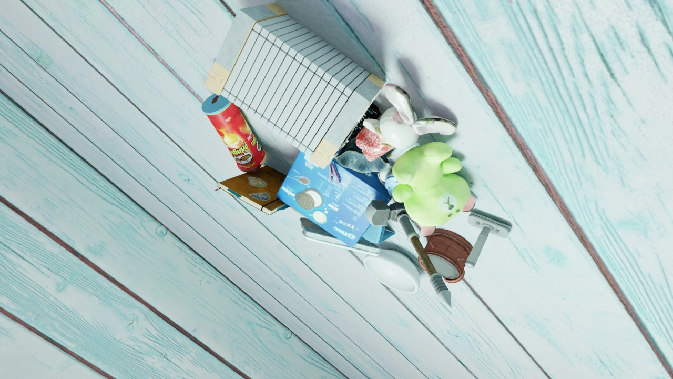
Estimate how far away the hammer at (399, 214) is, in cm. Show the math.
Edges: (366, 208), (451, 301)
Physical size parallel to the image plane ≈ 25.2 cm
Apparent size = √((451 − 366)² + (301 − 208)²) = 126 px
Focal length ≈ 480 px
Depth = focal length × physical size ÷ apparent size = 480 × 25.2 ÷ 126 = 96.0 cm
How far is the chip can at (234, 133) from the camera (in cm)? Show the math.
Edges: (211, 95), (257, 169)
Physical size parallel to the image plane ≈ 22.7 cm
Apparent size = √((257 − 211)² + (169 − 95)²) = 87 px
Depth = focal length × physical size ÷ apparent size = 480 × 22.7 ÷ 87 = 125.2 cm
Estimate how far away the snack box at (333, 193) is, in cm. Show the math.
Edges: (281, 184), (384, 238)
Physical size parallel to the image plane ≈ 28.0 cm
Apparent size = √((384 − 281)² + (238 − 184)²) = 116 px
Depth = focal length × physical size ÷ apparent size = 480 × 28.0 ÷ 116 = 115.9 cm
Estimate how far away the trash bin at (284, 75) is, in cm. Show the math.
Edges: (226, 35), (355, 127)
Physical size parallel to the image plane ≈ 27.4 cm
Apparent size = √((355 − 226)² + (127 − 35)²) = 158 px
Depth = focal length × physical size ÷ apparent size = 480 × 27.4 ÷ 158 = 83.2 cm
